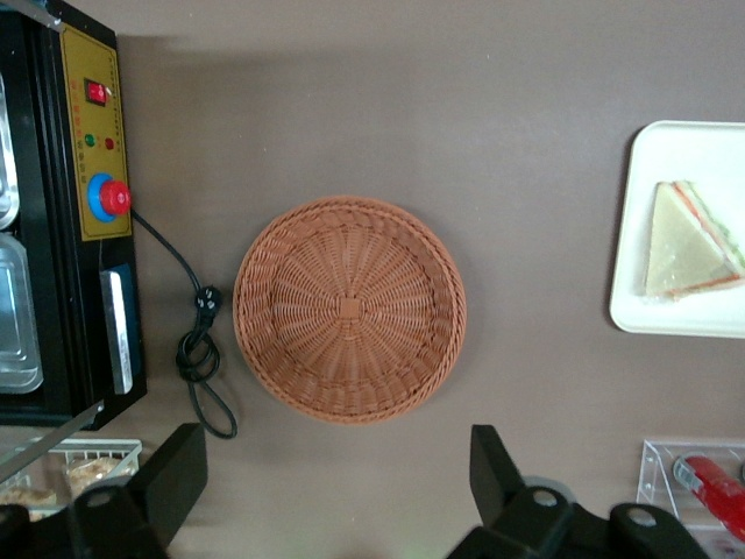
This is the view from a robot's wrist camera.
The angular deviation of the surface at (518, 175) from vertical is 90 deg.
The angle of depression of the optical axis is 79 deg.
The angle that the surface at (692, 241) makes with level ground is 5 deg.
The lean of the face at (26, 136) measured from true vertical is 88 deg.
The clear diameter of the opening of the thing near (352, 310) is 273 millimetres.
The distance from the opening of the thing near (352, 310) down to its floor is 46 millimetres.
